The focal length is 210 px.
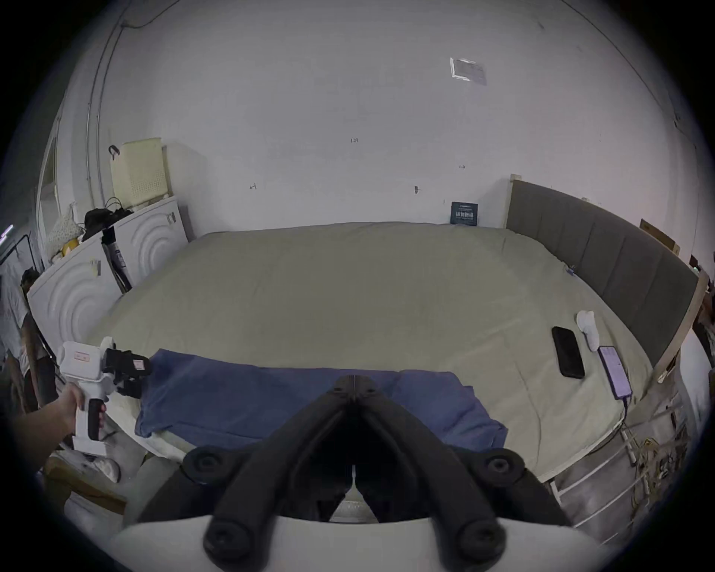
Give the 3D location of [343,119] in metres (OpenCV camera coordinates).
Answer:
(-0.078, -0.890, 0.899)

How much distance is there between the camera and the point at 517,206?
904 millimetres

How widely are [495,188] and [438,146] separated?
43.8cm

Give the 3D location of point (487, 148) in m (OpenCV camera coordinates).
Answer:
(0.753, -0.802, 0.903)

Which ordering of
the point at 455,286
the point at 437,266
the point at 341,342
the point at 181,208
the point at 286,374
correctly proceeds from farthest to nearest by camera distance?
1. the point at 181,208
2. the point at 437,266
3. the point at 455,286
4. the point at 341,342
5. the point at 286,374

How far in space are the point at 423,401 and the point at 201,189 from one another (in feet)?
5.489

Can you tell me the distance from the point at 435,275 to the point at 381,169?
75.8 centimetres

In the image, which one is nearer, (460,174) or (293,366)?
(293,366)

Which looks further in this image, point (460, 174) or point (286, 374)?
point (460, 174)

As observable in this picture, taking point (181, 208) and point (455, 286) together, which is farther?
point (181, 208)

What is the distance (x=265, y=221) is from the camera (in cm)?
122.6

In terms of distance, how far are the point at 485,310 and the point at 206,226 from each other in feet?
5.594

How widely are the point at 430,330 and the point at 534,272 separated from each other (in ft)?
1.638

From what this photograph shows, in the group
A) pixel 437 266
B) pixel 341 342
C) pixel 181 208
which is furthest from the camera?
pixel 181 208

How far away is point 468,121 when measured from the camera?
0.836 m

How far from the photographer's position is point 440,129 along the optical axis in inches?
35.07

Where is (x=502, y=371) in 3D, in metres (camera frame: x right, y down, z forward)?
(0.271, 0.159, 0.315)

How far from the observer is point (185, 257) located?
34.22 inches

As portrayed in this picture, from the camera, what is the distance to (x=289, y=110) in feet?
2.836

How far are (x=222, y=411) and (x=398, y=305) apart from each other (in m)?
0.414

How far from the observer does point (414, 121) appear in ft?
2.892

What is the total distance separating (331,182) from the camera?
1093 mm

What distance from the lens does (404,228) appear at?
40.10 inches
